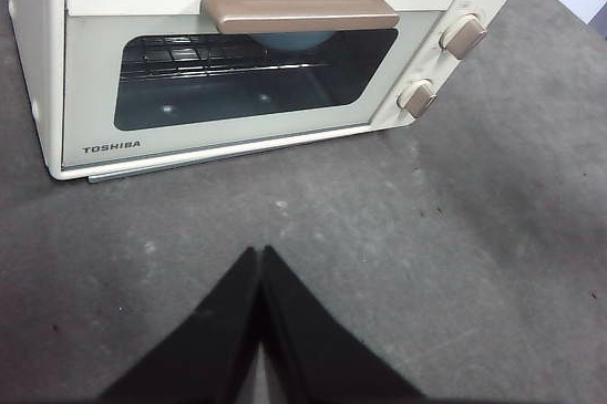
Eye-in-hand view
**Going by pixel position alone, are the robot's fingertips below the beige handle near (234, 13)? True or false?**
true

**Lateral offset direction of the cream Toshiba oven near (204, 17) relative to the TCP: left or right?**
left

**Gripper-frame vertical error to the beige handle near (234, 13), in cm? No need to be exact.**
4 centimeters up

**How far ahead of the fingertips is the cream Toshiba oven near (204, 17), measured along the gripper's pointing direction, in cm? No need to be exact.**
21 centimeters

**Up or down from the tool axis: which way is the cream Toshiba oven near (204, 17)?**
up

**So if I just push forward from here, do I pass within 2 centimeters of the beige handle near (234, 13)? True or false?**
false

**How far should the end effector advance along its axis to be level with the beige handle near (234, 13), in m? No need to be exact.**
0.18 meters

